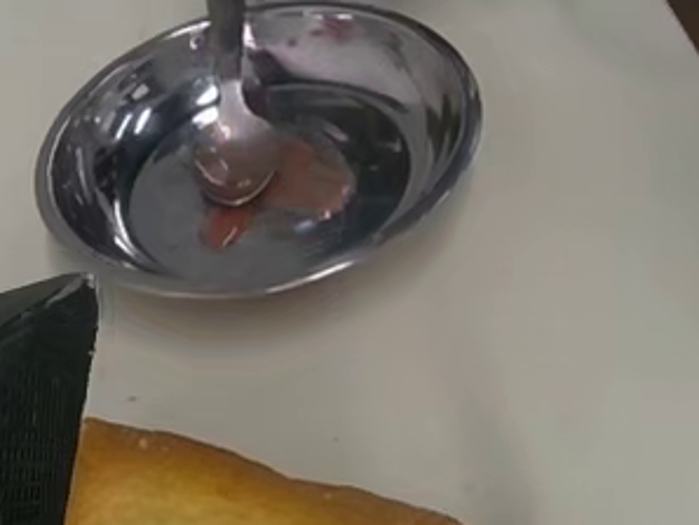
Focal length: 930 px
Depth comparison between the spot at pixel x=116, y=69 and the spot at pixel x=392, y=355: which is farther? spot at pixel x=116, y=69
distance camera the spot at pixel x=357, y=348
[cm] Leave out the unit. 23.9
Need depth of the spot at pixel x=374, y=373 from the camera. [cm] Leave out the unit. 23.3
